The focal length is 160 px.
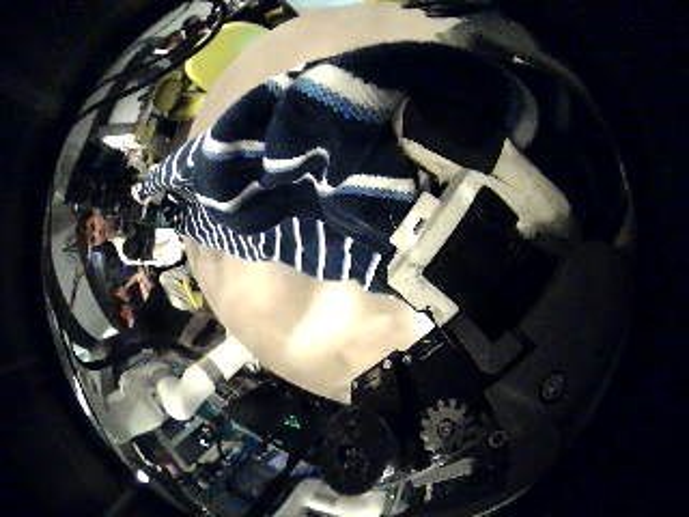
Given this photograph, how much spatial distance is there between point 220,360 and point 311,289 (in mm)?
386

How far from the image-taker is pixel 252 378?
0.416 meters

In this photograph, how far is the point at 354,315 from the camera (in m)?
0.214

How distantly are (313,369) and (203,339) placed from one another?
58.34 inches

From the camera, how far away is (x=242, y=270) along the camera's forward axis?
271 mm

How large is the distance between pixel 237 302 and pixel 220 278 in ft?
0.219

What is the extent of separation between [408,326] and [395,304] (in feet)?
0.120

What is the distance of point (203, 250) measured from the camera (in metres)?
0.310

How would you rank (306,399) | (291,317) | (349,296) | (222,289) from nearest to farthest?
(349,296) → (291,317) → (222,289) → (306,399)

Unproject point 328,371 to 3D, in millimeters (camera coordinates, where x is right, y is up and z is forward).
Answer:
(-19, -213, 256)

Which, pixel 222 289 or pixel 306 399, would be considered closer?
pixel 222 289

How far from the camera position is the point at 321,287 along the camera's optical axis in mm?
221

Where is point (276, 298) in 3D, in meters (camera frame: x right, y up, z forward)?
(-0.103, -0.073, 0.255)

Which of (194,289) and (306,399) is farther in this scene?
(194,289)

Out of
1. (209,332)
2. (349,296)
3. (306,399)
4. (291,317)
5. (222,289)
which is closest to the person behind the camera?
(349,296)

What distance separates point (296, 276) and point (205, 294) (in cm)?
32.2

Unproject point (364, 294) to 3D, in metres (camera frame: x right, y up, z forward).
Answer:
(0.033, -0.050, 0.202)

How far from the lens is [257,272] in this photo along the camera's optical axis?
257 mm

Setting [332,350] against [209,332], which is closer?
[332,350]

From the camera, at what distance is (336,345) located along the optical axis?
0.235m

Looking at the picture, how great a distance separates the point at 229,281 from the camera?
11.53 inches

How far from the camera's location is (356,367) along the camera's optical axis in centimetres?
23.3

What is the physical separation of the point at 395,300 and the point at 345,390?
0.740 ft
